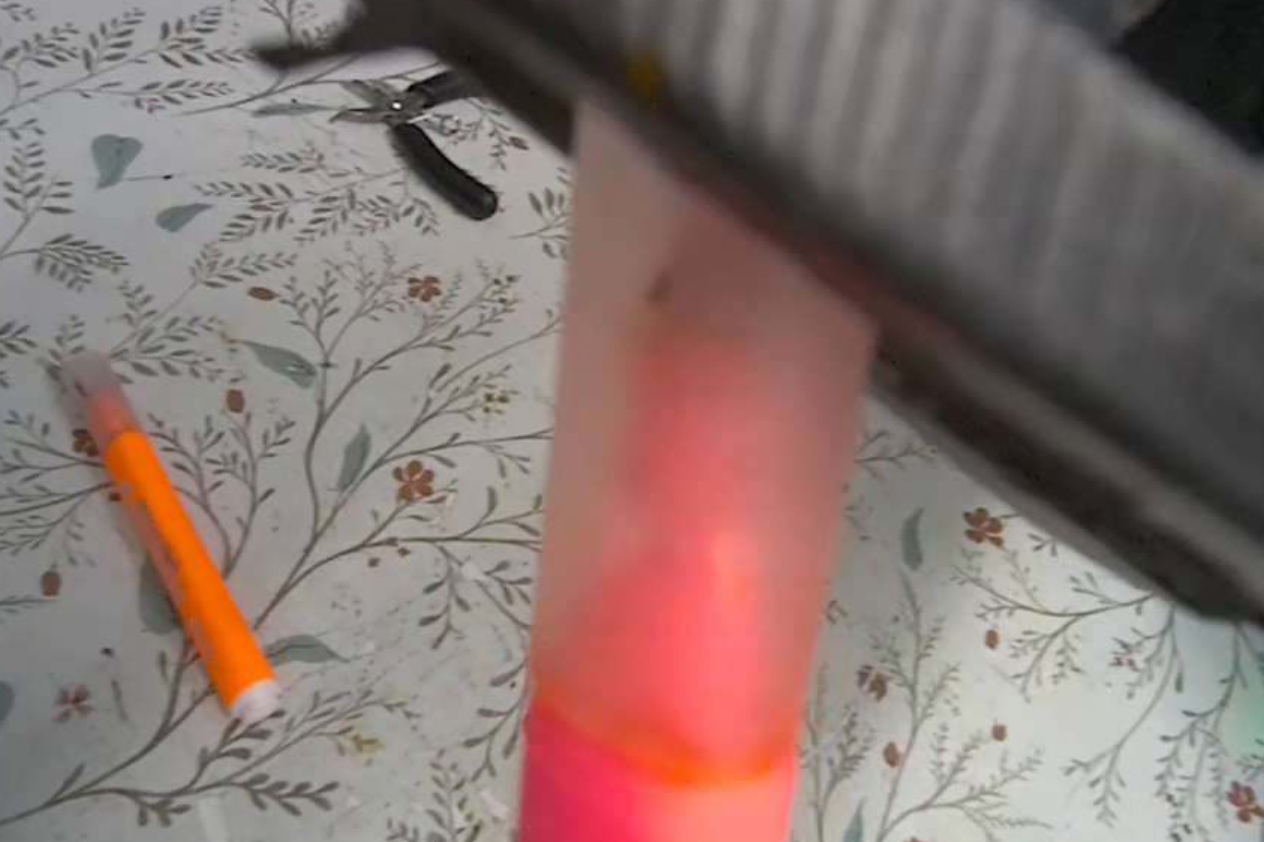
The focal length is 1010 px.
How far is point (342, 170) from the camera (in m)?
0.44
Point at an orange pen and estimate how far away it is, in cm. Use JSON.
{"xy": [243, 679], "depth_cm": 29.0}
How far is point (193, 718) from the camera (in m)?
0.29
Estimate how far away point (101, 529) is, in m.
0.32
